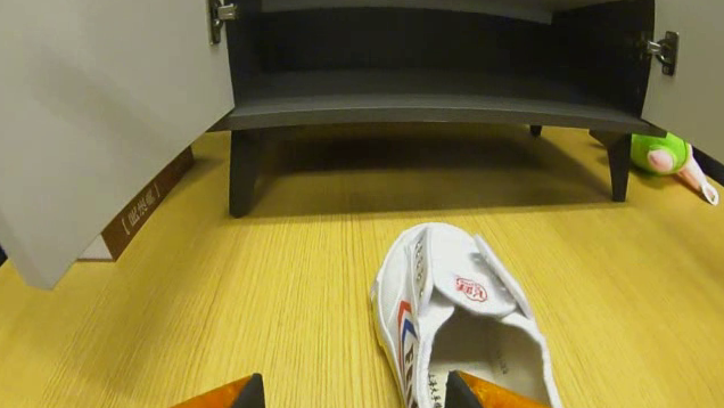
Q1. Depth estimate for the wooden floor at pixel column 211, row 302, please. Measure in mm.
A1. about 268 millimetres

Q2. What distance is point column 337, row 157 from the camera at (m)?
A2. about 0.512 metres

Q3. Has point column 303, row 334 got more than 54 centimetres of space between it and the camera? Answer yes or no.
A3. no

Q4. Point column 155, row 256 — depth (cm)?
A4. about 31.5 centimetres

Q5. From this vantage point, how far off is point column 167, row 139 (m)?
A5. about 0.199 metres

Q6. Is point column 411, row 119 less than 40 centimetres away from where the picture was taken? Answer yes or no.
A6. yes

